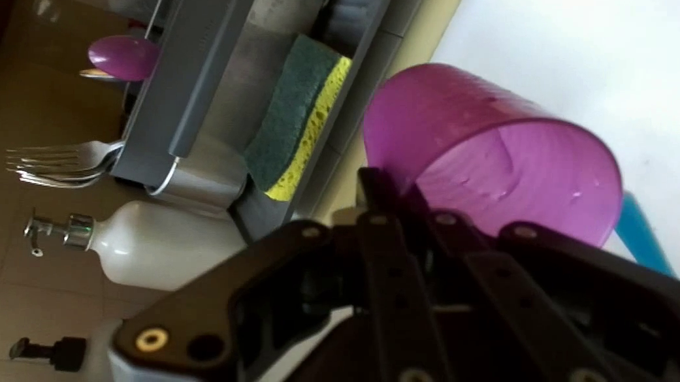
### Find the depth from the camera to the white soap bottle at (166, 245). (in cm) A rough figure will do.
About 44 cm.

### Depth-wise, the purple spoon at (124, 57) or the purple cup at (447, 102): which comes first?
Closer: the purple cup

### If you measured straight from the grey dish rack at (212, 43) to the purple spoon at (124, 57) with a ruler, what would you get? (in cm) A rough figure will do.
I get 7 cm.

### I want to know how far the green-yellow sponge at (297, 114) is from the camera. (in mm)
That's 350 mm.

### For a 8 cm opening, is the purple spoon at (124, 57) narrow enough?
Yes.

